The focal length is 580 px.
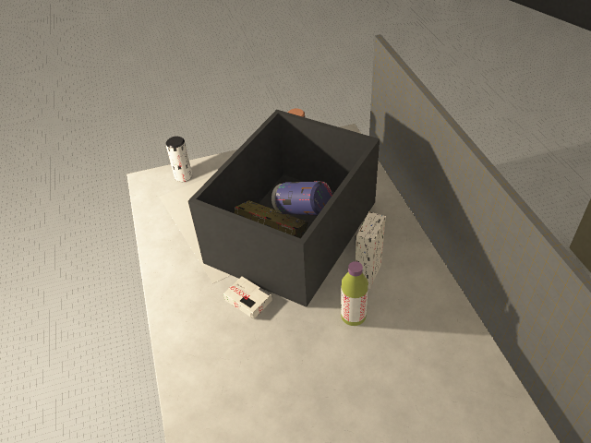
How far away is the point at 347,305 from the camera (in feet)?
4.167

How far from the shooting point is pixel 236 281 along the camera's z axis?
1.395 meters

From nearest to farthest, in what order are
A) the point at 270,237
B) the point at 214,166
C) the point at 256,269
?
the point at 270,237 < the point at 256,269 < the point at 214,166

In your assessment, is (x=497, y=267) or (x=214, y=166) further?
(x=214, y=166)

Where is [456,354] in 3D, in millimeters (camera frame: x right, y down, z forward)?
(351, 290, 1255)

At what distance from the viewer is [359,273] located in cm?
121.0

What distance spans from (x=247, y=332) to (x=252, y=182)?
16.57 inches

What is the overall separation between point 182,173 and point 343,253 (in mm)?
538

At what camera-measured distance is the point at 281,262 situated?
1290 mm

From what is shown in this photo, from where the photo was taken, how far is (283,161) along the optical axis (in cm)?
165.7

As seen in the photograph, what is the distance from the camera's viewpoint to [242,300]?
1.353m

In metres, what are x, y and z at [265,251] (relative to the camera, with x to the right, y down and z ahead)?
(-0.067, 0.067, 1.292)

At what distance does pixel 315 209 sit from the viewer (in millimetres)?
1352

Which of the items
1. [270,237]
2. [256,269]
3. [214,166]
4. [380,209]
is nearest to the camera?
[270,237]

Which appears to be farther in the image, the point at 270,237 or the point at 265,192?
the point at 265,192

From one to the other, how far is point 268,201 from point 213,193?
26.6 cm

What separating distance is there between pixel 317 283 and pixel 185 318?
0.322m

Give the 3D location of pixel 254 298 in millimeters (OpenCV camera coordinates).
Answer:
(-97, 181, 1355)

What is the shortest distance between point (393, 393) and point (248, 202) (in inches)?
23.52

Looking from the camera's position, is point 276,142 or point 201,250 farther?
point 276,142

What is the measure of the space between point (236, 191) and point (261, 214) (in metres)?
0.101

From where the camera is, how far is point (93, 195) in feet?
8.988

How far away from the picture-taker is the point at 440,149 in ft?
4.708
